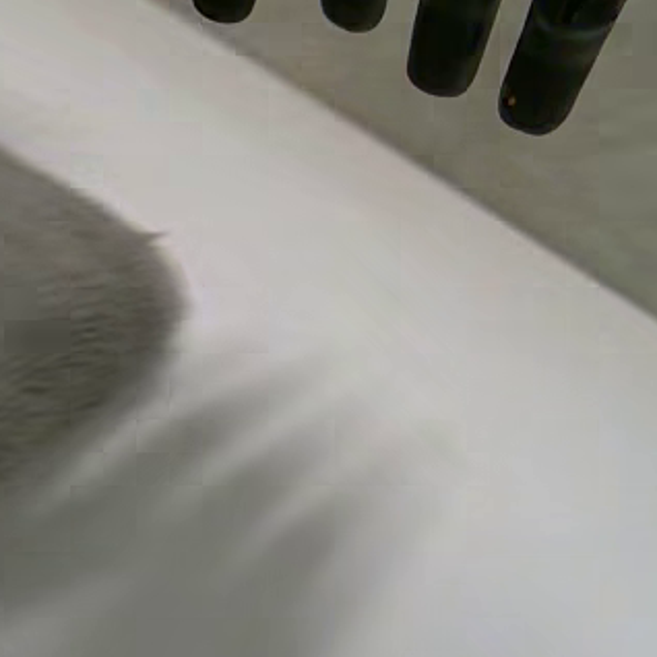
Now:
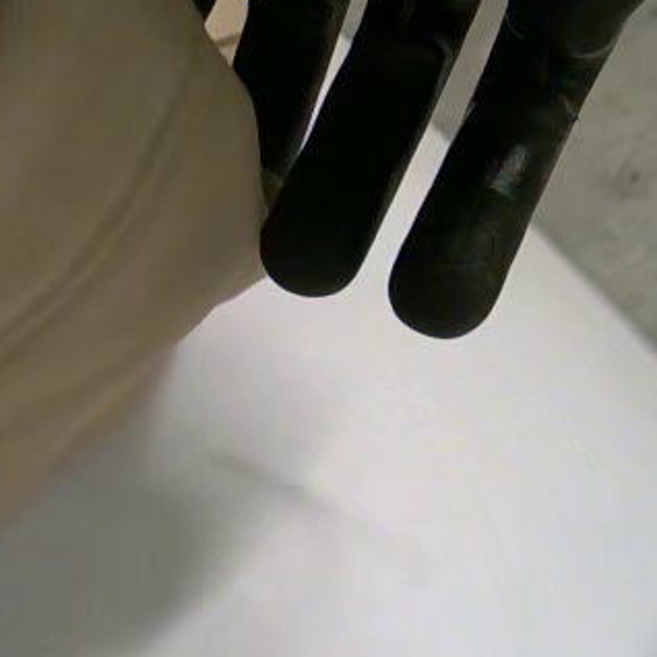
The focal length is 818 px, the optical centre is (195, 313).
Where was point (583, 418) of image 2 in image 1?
out of view
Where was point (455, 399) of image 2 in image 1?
[546, 571]
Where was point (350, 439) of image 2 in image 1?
out of view
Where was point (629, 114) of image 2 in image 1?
out of view
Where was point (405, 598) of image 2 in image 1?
out of view
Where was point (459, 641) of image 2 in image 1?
out of view
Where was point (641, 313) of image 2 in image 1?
out of view
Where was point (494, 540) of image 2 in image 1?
out of view
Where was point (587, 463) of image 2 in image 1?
out of view
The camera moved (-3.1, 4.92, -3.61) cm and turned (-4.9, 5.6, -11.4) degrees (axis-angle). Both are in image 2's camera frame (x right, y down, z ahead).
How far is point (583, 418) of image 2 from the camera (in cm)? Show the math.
Match in image 1: out of view, so can't triangulate
Depth ≈ 41.3 cm
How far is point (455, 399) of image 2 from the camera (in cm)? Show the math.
Match in image 1: (546, 571)
Lens distortion: small
Without the rotation = (546, 571) rotated by (4.9, -5.6, 11.4) degrees = (401, 542)
Parallax in y = 542 − 399 = 143 px
Pixels from centre = 542 − 313 = 229 px
Depth = (focal length × move down − pixels from centre × move ahead) ÷ parallax = (818 × 4.92 − 229 × (-3.61)) ÷ 143 = (4024.56 − (-826.69)) ÷ 143 = 4851.25 ÷ 143 = 33.9 cm
